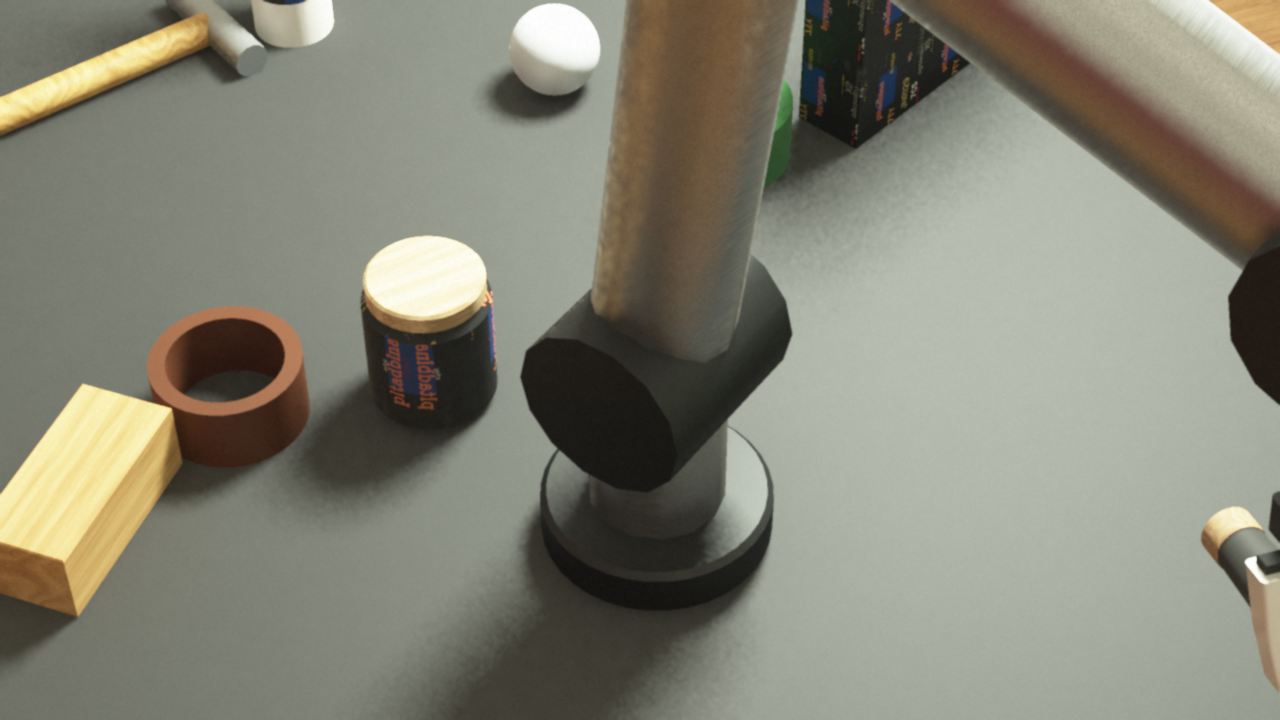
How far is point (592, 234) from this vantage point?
5.518 feet

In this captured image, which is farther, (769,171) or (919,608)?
(769,171)

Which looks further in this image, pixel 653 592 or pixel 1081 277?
pixel 1081 277

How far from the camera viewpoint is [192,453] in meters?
1.524

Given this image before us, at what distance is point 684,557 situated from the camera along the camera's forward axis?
142.8 cm

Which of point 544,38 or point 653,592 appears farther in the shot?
point 544,38

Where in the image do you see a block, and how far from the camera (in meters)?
(83,497), 1.440 meters

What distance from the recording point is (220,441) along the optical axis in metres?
1.510

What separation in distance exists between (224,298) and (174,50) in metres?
0.262

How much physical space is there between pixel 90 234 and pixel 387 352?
0.989ft

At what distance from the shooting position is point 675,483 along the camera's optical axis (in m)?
1.406

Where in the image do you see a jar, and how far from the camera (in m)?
[429,333], 1.488 m

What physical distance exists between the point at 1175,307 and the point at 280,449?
606 millimetres

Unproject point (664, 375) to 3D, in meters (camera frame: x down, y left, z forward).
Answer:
(0.008, -0.013, 1.318)

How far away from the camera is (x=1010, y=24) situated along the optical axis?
3.426ft

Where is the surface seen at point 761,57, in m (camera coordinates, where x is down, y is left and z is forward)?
(-0.147, -0.059, 1.169)

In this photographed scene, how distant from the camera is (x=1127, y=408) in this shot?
5.124ft

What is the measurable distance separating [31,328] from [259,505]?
23.3 cm

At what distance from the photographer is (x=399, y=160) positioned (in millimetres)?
1739
